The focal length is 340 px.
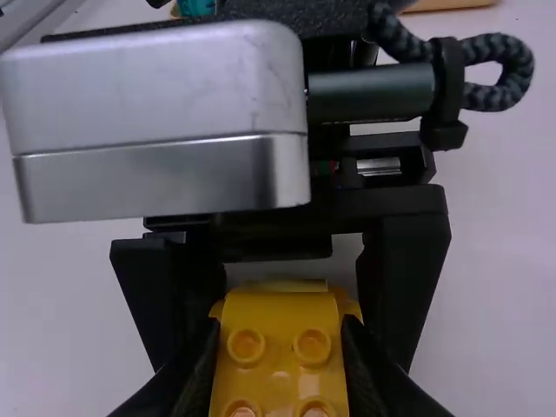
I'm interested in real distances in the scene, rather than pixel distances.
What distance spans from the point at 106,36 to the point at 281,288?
0.076 metres

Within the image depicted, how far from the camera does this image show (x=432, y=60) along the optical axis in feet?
0.235

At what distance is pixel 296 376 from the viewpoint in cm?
8.3

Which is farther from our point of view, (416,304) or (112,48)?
(416,304)

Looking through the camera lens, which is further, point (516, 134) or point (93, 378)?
point (516, 134)

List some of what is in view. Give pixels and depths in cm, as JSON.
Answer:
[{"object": "tabletop", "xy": [499, 261], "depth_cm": 16.0}]

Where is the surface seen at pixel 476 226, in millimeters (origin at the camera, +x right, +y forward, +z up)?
(102, 175, -7)

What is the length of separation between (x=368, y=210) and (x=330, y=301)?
27 millimetres

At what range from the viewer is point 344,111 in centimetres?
7.0

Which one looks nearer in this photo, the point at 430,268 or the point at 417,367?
the point at 430,268

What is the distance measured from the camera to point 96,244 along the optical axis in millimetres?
188

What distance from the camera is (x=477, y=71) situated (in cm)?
26.9

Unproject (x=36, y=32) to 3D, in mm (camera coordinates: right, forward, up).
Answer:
(-284, 395, 210)

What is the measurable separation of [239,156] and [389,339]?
0.077 metres

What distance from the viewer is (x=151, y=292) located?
0.103 m

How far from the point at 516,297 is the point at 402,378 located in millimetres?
121

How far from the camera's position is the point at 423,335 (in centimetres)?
14.1

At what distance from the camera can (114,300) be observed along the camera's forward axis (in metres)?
0.165
